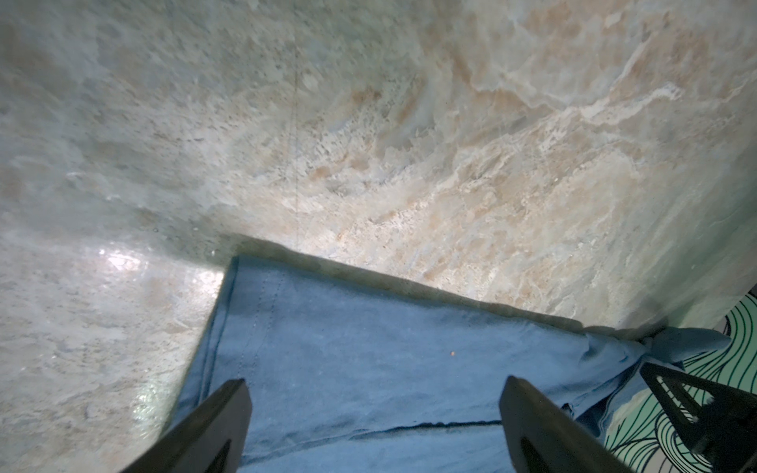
The arm's lateral step to align the jaws with the cloth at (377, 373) is 0.2 centimeters to the right.
In the pointing direction, the distance still to close between the jaws and the cloth is 5.7 centimeters.
